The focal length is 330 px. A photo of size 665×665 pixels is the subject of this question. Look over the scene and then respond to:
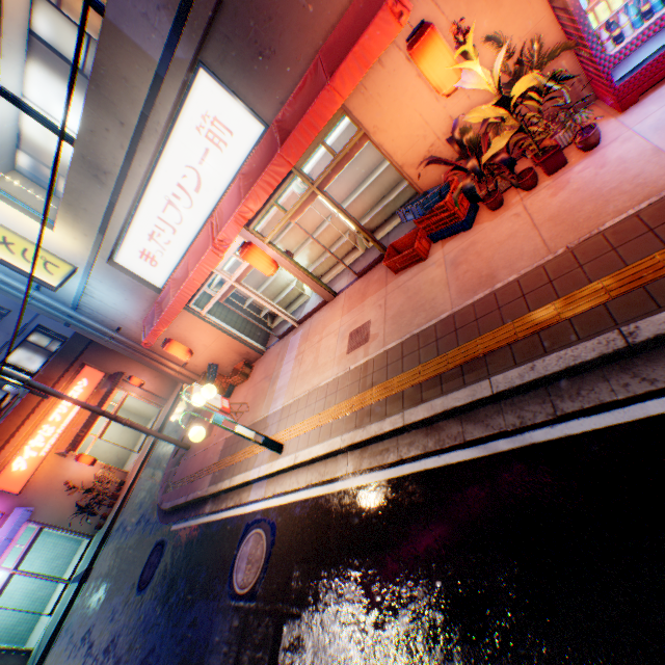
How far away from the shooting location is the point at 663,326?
10.0 feet

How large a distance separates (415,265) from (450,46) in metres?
3.58

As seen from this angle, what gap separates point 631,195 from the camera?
4031mm

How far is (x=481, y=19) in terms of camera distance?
4941 millimetres

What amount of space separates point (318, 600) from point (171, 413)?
18.2m

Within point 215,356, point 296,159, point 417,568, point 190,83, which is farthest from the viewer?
point 215,356

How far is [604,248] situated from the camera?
3928 millimetres

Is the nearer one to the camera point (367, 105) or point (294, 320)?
point (367, 105)

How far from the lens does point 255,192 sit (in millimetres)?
6363

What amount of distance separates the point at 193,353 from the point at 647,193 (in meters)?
11.5

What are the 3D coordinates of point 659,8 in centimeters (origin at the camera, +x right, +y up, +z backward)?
(408, 404, -415)

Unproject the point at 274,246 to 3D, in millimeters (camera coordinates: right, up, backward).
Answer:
(-1500, 2230, -8648)

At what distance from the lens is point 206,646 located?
593 centimetres

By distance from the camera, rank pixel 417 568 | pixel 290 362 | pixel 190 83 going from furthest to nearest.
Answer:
pixel 290 362
pixel 190 83
pixel 417 568

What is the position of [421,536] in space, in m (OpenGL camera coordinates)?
(1.06, -2.44, -3.98)

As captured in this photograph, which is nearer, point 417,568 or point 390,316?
point 417,568

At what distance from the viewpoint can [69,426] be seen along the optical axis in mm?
18156

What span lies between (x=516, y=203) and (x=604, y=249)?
2070 mm

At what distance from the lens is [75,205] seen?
27.0 ft

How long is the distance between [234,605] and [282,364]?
560 centimetres

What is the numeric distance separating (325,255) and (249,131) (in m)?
4.15

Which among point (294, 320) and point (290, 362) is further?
point (294, 320)

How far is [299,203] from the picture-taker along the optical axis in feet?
24.9
